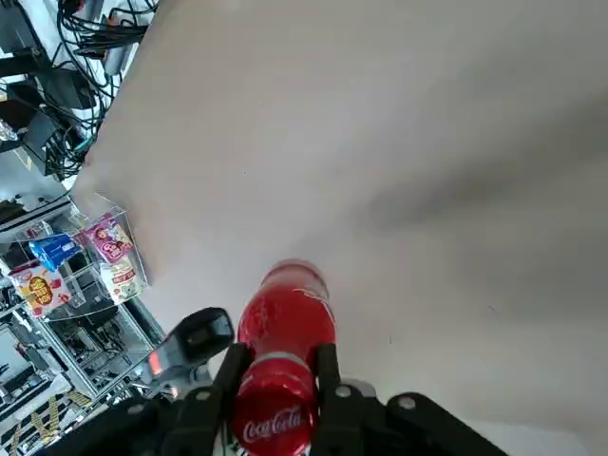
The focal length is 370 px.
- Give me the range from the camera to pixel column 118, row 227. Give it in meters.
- about 1.110 m
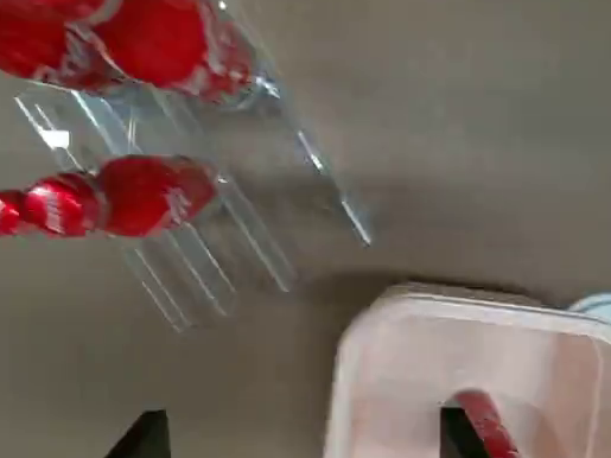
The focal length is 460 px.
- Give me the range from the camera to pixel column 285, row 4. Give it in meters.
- about 0.454 m
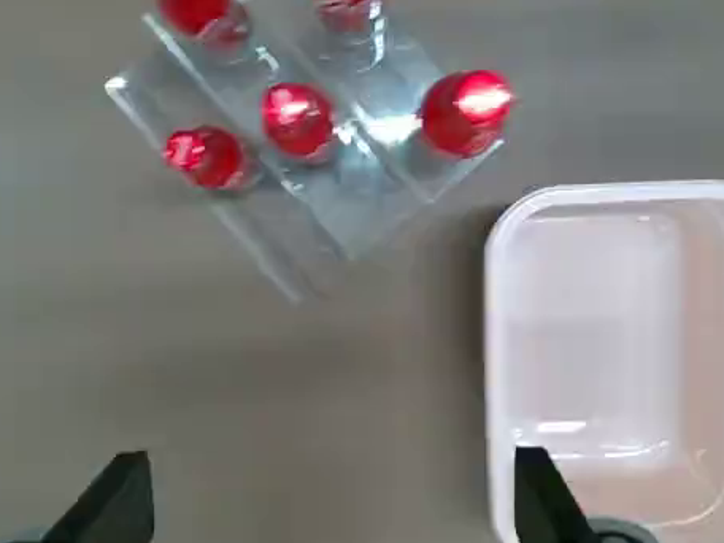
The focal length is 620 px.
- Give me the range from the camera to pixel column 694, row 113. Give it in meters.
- about 0.606 m
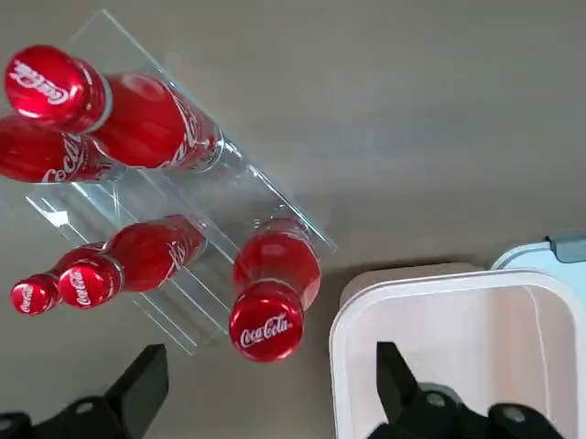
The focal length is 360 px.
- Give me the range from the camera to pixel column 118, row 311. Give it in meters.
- about 0.477 m
